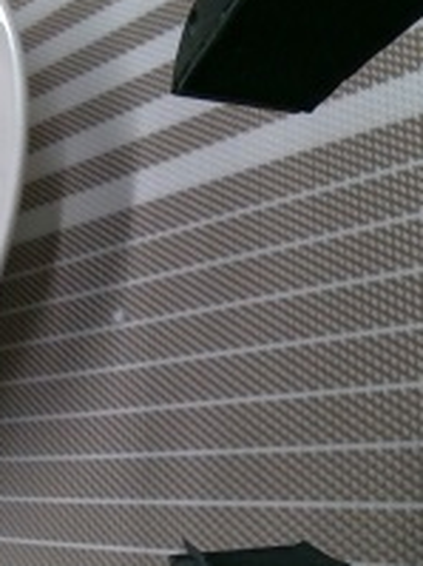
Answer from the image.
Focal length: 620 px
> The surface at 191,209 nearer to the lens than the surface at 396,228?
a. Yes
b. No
b.
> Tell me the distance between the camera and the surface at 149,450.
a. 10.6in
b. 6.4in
b.
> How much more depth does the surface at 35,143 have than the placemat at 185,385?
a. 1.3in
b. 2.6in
b.
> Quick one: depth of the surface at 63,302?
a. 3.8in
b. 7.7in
b.
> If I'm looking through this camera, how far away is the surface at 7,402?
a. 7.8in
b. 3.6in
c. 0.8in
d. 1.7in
a.
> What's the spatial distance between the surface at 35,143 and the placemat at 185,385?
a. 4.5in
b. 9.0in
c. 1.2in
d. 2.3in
a.
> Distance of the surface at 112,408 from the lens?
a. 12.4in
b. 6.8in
b.
